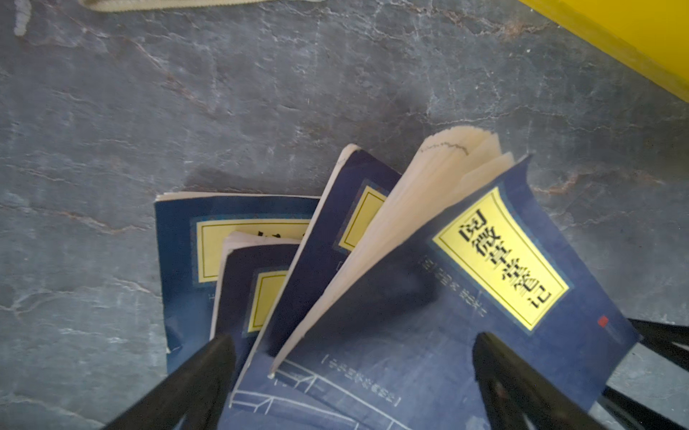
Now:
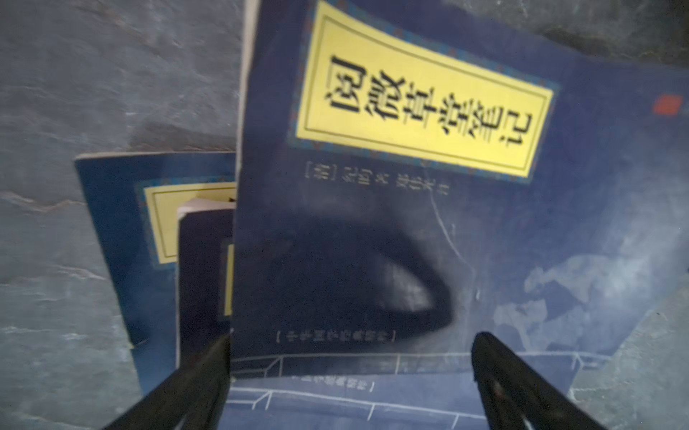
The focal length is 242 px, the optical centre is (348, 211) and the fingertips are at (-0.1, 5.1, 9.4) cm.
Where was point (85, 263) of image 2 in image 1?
[136, 278]
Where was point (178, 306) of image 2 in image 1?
[216, 318]
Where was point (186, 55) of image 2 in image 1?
[235, 121]
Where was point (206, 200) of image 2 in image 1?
[243, 234]
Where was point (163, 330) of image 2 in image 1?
[193, 339]
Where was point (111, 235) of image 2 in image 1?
[169, 257]
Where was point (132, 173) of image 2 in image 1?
[191, 211]
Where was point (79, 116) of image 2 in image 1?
[151, 162]
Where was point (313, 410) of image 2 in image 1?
[305, 421]
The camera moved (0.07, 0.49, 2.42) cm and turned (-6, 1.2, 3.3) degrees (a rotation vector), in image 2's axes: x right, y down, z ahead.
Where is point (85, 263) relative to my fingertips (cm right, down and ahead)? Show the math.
Same point in image 1: (136, 278)
Lens distortion: small
Corrected for the turn = (136, 278) rotated by (6, -1.2, -3.3) degrees = (136, 264)
Shift in x = 136 - 85 = 51 px
Pixels from centre = 136 - 348 = -212 px
Depth = (focal length * move right - pixels from centre * move ahead) / shift = (242 * 0.07 - (-212) * 2.42) / 51 = (16.94 - (-513.04)) / 51 = 529.98 / 51 = 10.4 cm
Right of the camera = (x - centre x) * depth / focal length = (85 - 348) * 10.4 / 242 = -11.3 cm
Down from the camera = (y - centre y) * depth / focal length = (263 - 211) * 10.4 / 242 = 2.2 cm
From the fingertips = (right, down, depth) - fingertips = (-11.3, 2.2, 10.4) - (-0.1, 5.1, 9.4) = (-11.2, -2.9, 1.0) cm
Between the fingers? no
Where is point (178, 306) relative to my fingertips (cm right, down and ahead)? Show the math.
Same point in image 1: (216, 318)
Lens distortion: small
Corrected for the turn = (216, 318) rotated by (6, -1.2, -3.3) degrees = (220, 297)
Shift in x = 220 - 178 = 42 px
Pixels from centre = 220 - 348 = -128 px
Depth = (focal length * move right - pixels from centre * move ahead) / shift = (242 * 0.07 - (-128) * 2.42) / 42 = (16.94 - (-309.76)) / 42 = 326.7 / 42 = 7.8 cm
Right of the camera: about -5.5 cm
Down from the camera: about 2.8 cm
From the fingertips = (right, down, depth) - fingertips = (-5.5, 2.8, 7.8) - (-0.1, 5.1, 9.4) = (-5.4, -2.3, -1.6) cm
Between the fingers? no
